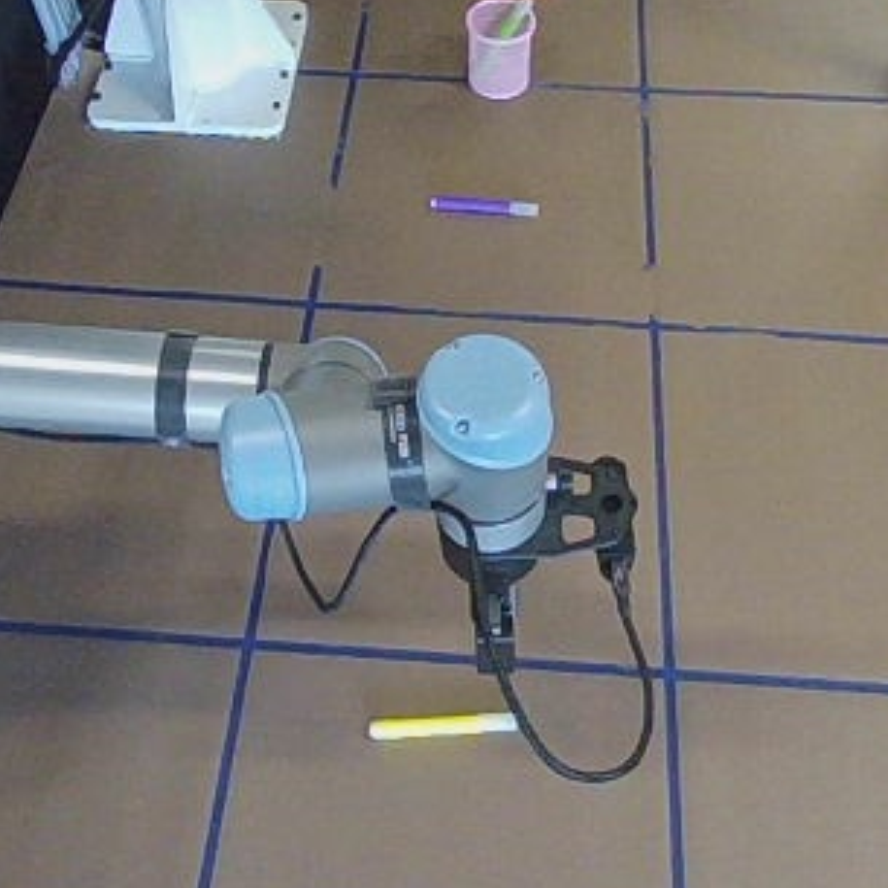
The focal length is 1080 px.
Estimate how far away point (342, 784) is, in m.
0.952
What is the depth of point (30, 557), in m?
1.073
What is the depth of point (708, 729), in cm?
97.9
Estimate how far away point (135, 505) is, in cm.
110.9
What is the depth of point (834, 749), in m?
0.968
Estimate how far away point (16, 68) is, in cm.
154.5
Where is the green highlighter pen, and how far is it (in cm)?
(519, 13), 142.5 cm
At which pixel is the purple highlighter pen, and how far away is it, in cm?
(513, 208), 134.0 cm
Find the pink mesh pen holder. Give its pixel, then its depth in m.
(499, 45), 1.380 m
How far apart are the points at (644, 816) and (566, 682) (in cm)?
13.2
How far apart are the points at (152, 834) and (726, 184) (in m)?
0.977
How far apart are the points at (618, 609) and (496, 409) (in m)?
0.523
